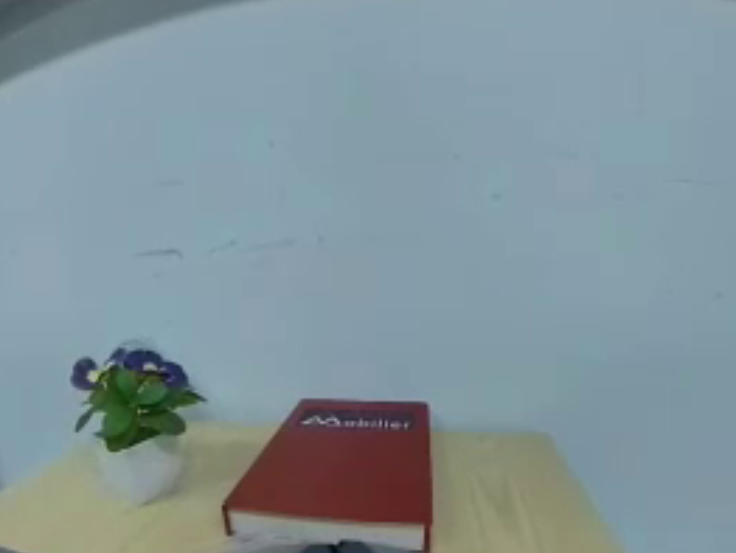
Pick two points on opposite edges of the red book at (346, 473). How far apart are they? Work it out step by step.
Actual size ~ 16.5 cm
Opposite edges: (247, 470), (432, 477)
Size in pixels = sqrt((432 - 247)**2 + (477 - 470)**2) = 185 px
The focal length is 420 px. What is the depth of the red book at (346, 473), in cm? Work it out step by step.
Distance = focal length * actual size / size in pixels = 420 * 16.5 / 185 = 37.5 cm
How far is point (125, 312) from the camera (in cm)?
58.0
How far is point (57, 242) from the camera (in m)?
0.580
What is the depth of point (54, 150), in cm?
55.0
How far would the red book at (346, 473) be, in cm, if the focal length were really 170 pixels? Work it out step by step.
Distance = focal length * actual size / size in pixels = 170 * 16.5 / 185 = 15.2 cm
